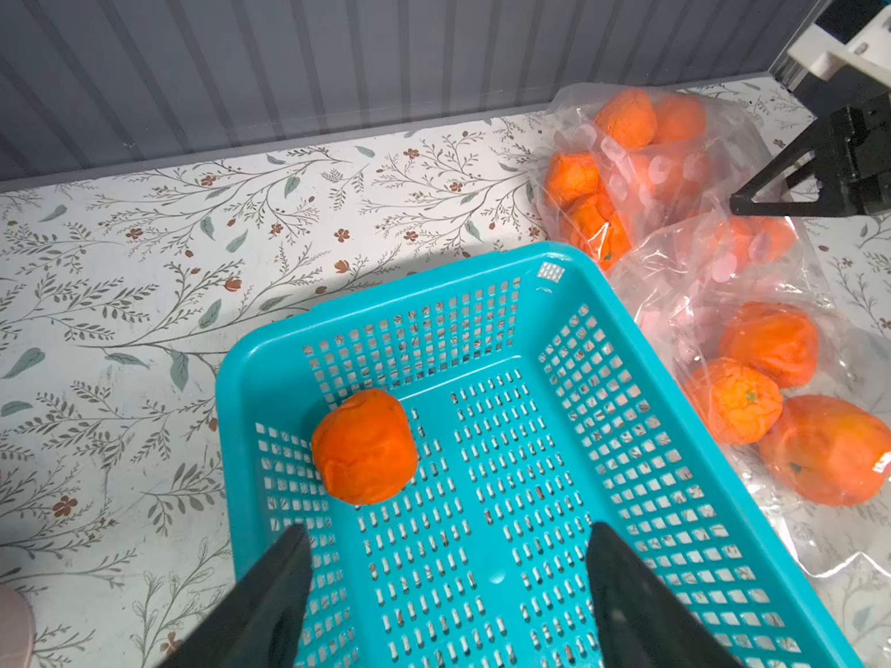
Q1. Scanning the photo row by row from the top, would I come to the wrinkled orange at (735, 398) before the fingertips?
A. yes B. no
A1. A

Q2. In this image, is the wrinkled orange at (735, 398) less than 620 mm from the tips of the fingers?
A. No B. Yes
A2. B

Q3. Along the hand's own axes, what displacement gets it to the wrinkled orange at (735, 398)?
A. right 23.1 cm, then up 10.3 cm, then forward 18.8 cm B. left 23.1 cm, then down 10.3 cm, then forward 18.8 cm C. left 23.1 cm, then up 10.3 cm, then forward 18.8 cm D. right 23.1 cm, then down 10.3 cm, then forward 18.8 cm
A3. D

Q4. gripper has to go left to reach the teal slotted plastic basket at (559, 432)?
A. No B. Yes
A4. A

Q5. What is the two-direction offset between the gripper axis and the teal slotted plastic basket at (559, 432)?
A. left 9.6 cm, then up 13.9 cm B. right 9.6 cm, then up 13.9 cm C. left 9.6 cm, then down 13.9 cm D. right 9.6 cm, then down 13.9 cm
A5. D

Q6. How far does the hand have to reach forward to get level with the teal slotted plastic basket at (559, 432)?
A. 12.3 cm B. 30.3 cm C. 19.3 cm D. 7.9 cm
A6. C

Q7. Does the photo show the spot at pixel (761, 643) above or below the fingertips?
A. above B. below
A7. B

